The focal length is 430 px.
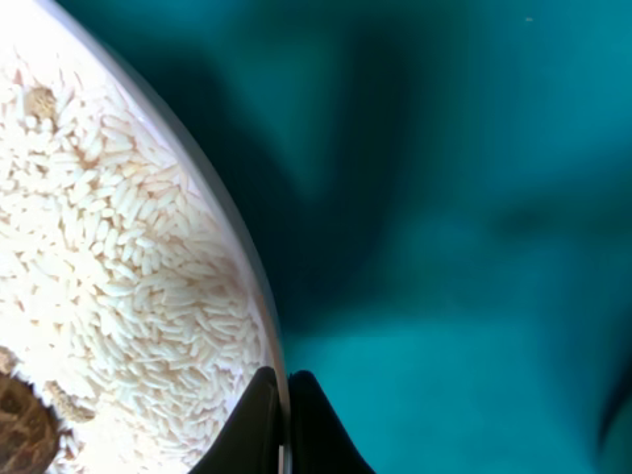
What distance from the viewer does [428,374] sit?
101mm

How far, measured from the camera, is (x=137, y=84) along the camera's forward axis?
78 mm

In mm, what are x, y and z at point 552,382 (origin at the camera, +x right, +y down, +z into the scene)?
(52, 32, 97)

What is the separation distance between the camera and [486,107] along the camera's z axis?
7.7cm

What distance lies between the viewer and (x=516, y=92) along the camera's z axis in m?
0.07

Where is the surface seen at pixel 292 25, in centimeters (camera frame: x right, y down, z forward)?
(-0.4, -3.7, 7.5)

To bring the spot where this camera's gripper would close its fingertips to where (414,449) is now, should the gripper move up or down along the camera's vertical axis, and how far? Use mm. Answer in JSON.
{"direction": "down", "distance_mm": 20}

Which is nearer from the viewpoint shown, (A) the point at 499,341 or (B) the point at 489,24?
(B) the point at 489,24

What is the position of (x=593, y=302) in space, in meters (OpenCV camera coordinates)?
(0.055, 0.013, 0.089)

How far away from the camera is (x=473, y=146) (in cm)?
8.0

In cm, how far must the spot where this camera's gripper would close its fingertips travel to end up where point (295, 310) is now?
1.8

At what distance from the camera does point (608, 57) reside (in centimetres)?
7.2

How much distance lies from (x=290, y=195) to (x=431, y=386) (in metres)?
0.06

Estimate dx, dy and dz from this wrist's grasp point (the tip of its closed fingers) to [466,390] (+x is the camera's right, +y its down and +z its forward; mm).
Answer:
(42, 1, 6)

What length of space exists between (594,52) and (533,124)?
13 millimetres

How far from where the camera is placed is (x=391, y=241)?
8.8 cm

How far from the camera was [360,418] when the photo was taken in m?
0.11

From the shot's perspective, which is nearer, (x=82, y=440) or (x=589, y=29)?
(x=589, y=29)

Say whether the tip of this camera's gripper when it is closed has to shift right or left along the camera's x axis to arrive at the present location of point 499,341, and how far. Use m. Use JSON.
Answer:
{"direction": "right", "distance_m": 0.047}

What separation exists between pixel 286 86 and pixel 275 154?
0.51 inches

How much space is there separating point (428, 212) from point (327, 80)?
32 millimetres

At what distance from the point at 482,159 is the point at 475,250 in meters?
0.02

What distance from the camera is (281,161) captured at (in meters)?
0.08

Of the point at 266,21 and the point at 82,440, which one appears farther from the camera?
the point at 82,440
